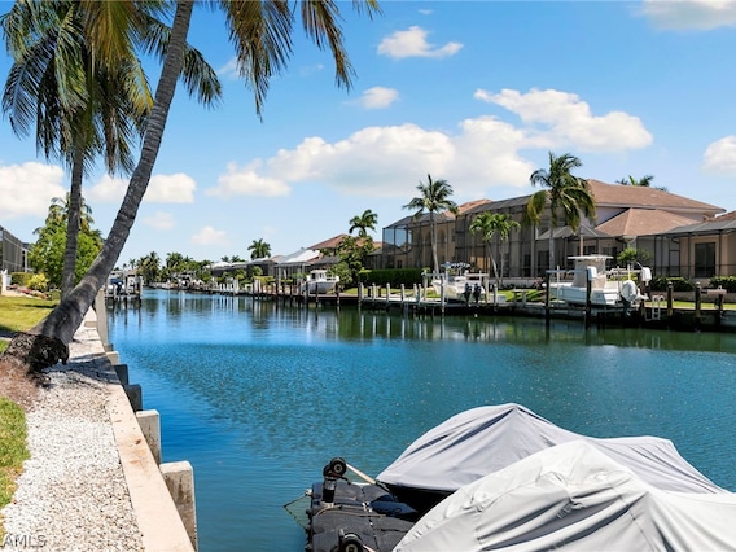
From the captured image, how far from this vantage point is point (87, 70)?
63.9 ft

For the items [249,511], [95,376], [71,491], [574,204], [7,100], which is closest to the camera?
[71,491]

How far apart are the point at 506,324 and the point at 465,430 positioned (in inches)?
1563

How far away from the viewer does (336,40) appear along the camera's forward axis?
14844 millimetres

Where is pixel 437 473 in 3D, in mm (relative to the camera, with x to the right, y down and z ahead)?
(879, 2505, 8336)

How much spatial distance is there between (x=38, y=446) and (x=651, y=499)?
281 inches

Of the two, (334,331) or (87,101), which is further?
(334,331)

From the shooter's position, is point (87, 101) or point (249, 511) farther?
point (87, 101)

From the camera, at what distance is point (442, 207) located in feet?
243

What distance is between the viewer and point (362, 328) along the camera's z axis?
47.3m

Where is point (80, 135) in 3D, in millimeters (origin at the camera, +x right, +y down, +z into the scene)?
(-8063, -3949, 18485)

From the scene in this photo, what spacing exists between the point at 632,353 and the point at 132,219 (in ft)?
81.8

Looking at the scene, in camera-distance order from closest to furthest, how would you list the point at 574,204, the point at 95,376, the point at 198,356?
1. the point at 95,376
2. the point at 198,356
3. the point at 574,204

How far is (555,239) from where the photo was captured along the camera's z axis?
6225cm

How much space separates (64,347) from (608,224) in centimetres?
5564

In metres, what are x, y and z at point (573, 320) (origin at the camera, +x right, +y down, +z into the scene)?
(14.62, 3.18, 46.81)

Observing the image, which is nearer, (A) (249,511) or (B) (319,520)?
(B) (319,520)

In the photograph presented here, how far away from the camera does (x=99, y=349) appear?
19688mm

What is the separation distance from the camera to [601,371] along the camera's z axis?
25046 millimetres

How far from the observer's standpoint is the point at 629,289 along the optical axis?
41.4 meters

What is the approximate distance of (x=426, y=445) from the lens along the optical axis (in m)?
8.99

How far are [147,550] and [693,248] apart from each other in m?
53.8

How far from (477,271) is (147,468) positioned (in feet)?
218
